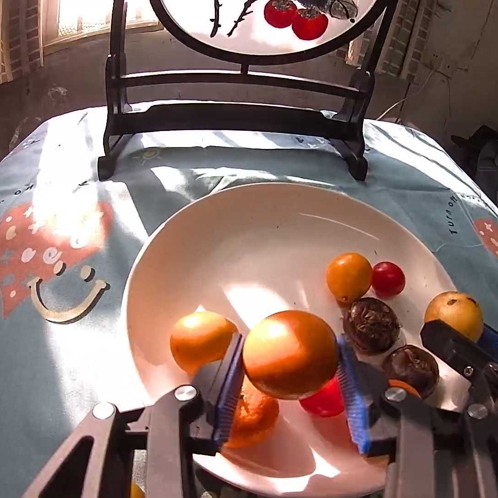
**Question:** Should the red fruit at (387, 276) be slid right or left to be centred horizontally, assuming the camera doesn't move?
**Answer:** left

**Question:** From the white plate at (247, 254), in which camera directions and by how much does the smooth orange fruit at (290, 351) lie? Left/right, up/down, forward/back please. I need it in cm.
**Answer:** right: 3.5; down: 4.1; back: 13.6

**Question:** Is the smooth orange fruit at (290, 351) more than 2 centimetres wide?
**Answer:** yes

